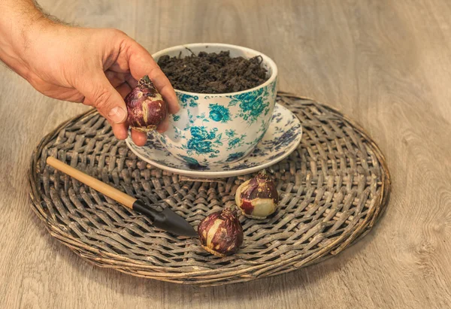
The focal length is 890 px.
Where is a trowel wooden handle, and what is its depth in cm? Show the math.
Position in the image: (92, 183)
Edge pixels: (46, 159), (132, 203)
Apparent size = √((132 − 46)² + (203 − 159)²) = 97 px
Physical size ≈ 10.7 cm
Depth = focal length × physical size ÷ apparent size = 890 × 10.7 ÷ 97 = 98.2 cm
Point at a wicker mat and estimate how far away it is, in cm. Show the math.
Position in the image: (270, 246)
Edge pixels: (32, 207), (387, 195)
Apparent size = √((387 − 32)² + (207 − 195)²) = 355 px
Physical size ≈ 39.3 cm
Depth = focal length × physical size ÷ apparent size = 890 × 39.3 ÷ 355 = 98.5 cm
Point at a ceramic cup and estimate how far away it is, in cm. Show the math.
Position in the image: (219, 114)
Edge pixels: (186, 161), (262, 54)
Apparent size = √((262 − 186)² + (161 − 54)²) = 131 px
Physical size ≈ 14.6 cm
Depth = focal length × physical size ÷ apparent size = 890 × 14.6 ÷ 131 = 99.2 cm
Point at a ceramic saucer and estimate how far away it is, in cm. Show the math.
Position in the image: (253, 162)
Edge pixels: (140, 158), (300, 138)
Apparent size = √((300 − 140)² + (158 − 138)²) = 161 px
Physical size ≈ 18.8 cm
Depth = focal length × physical size ÷ apparent size = 890 × 18.8 ÷ 161 = 103.9 cm
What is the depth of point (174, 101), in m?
0.961
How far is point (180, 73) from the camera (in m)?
0.997
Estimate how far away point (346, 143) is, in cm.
108.9
